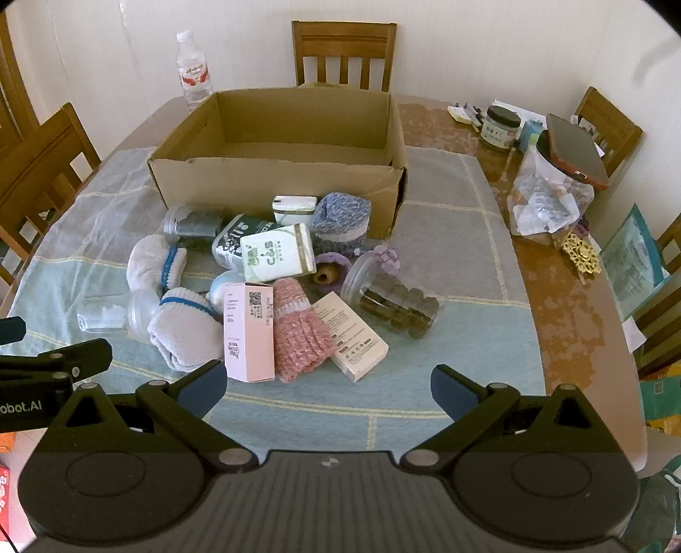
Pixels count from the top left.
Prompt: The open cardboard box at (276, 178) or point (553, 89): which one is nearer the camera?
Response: The open cardboard box at (276, 178).

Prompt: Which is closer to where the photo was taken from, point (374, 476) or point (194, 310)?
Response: Point (374, 476).

